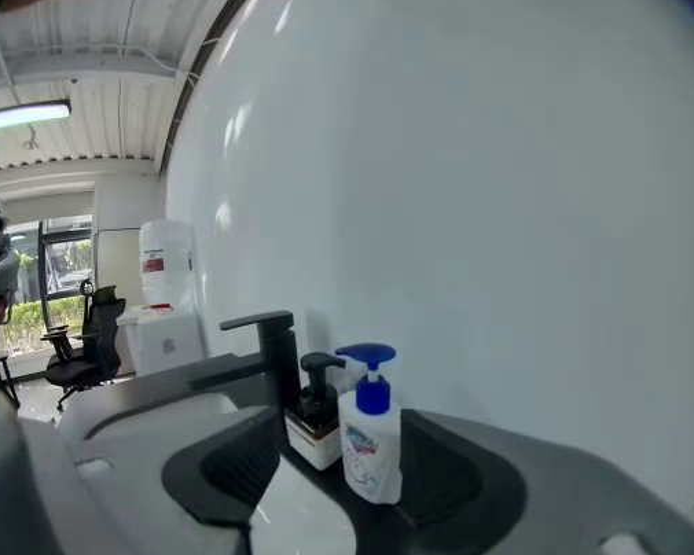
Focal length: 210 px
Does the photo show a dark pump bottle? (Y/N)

Y

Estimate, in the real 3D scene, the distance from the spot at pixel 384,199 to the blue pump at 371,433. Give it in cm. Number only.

22.5

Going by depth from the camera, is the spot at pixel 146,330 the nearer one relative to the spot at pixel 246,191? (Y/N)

N

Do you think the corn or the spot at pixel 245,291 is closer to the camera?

no corn in view

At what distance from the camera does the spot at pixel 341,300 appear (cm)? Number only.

26.9

